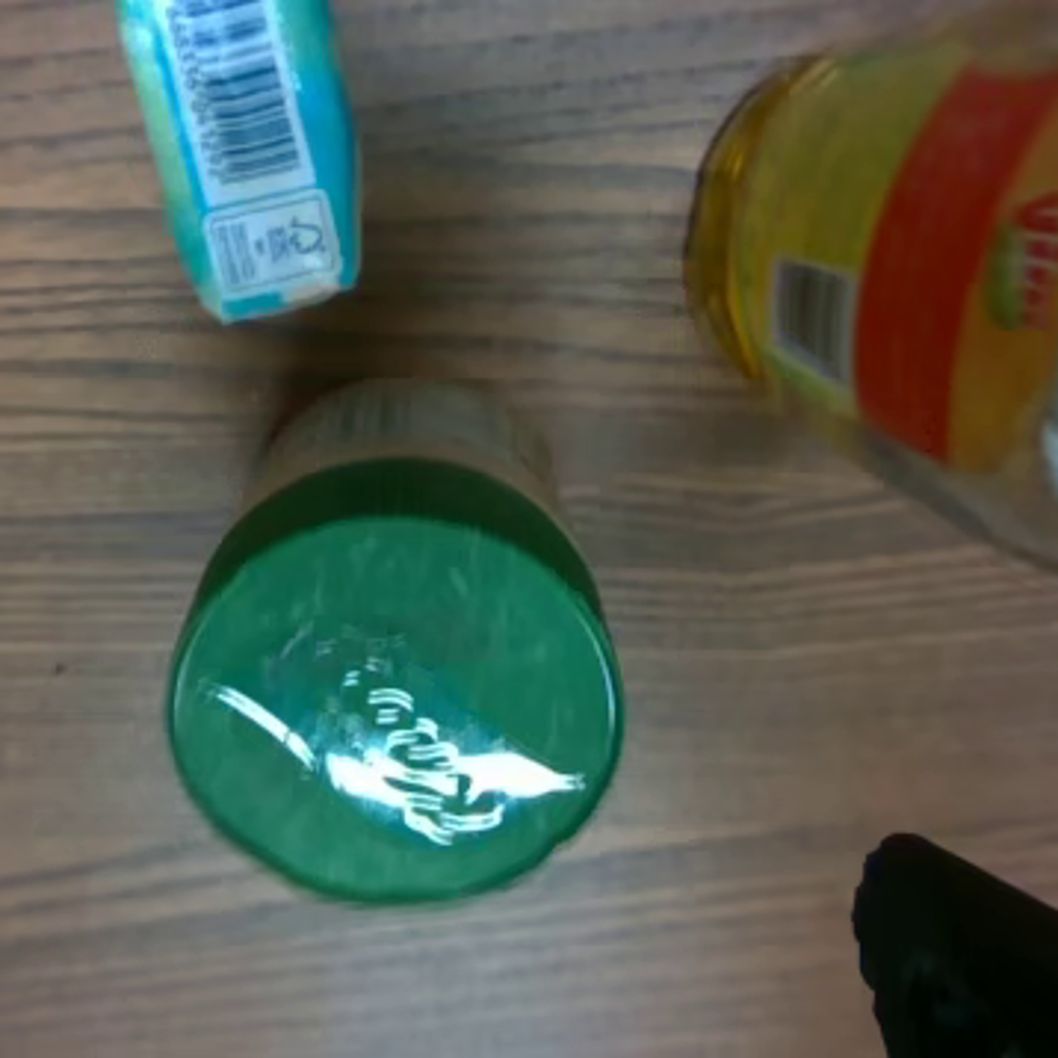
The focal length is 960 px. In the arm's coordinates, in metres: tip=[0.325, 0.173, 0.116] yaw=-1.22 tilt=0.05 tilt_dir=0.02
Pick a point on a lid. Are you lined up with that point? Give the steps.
Lid: at (394, 693)
Spot straight below the gripper: (398, 683)
Offset right in the image ≈ -0.001 m
Offset up in the image ≈ -0.002 m
Image right, in the arm's axes = (cos(yaw), sin(yaw)) = (cos(-1.22), sin(-1.22)) = (0.344, -0.939)
Image up, in the arm's axes = (-sin(yaw), cos(yaw)) = (0.939, 0.344)
Move = offset right × image right + offset up × image up = -0.001 × (0.344, -0.939) + (-0.002) × (0.939, 0.344) = (-0.002, 0.000) m
New position = tip + move = (0.325, 0.173) + (-0.002, 0.000) = (0.323, 0.173) m
Distance to move = √((-0.002)² + 0.000²) = 0.002 m
Lined up (within 0.02 m)? 0.002 < 0.02, so yes
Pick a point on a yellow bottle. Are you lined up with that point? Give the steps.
Yellow bottle: at (1024, 246)
Spot straight below the gripper: (398, 683)
Offset right in the image ≈ 0.059 m
Offset up in the image ≈ 0.058 m
Image right, in the arm's axes = (cos(yaw), sin(yaw)) = (cos(-1.22), sin(-1.22)) = (0.344, -0.939)
Image up, in the arm's axes = (-sin(yaw), cos(yaw)) = (0.939, 0.344)
Move = offset right × image right + offset up × image up = 0.059 × (0.344, -0.939) + 0.058 × (0.939, 0.344) = (0.075, -0.035) m
New position = tip + move = (0.325, 0.173) + (0.075, -0.035) = (0.400, 0.138) m
Distance to move = √(0.075² + (-0.035)²) = 0.083 m
Lined up (within 0.02 m)? 0.083 ≥ 0.02, so no
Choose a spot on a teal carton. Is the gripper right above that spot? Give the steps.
Teal carton: at (229, 57)
Spot straight below the gripper: (398, 683)
Offset right in the image ≈ -0.025 m
Offset up in the image ≈ 0.078 m
Image right, in the arm's axes = (cos(yaw), sin(yaw)) = (cos(-1.22), sin(-1.22)) = (0.344, -0.939)
Image up, in the arm's axes = (-sin(yaw), cos(yaw)) = (0.939, 0.344)
Move = offset right × image right + offset up × image up = -0.025 × (0.344, -0.939) + 0.078 × (0.939, 0.344) = (0.065, 0.050) m
New position = tip + move = (0.325, 0.173) + (0.065, 0.050) = (0.390, 0.223) m
Distance to move = √(0.065² + 0.050²) = 0.082 m
Lined up (within 0.02 m)? 0.082 ≥ 0.02, so no
